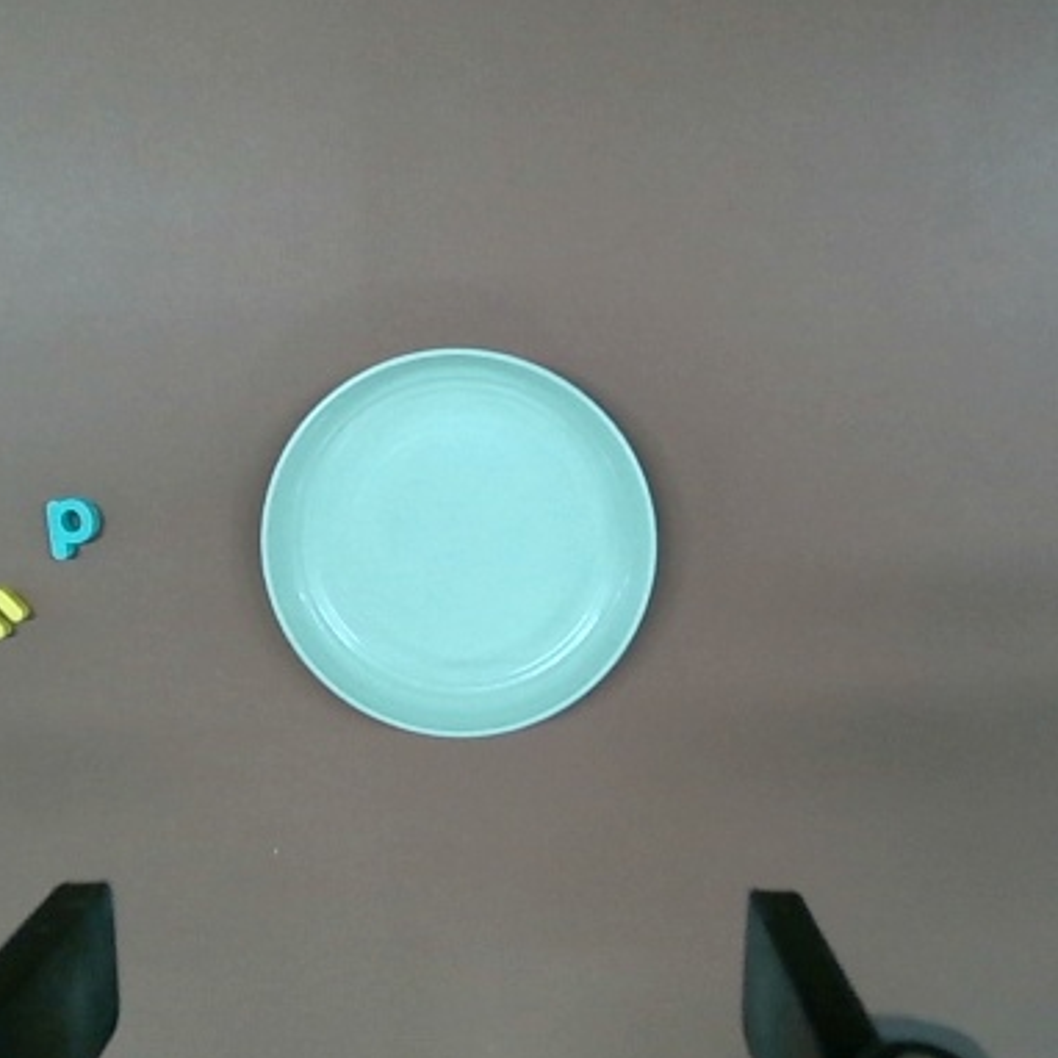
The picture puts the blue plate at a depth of 556 mm.
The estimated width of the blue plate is 197 mm.
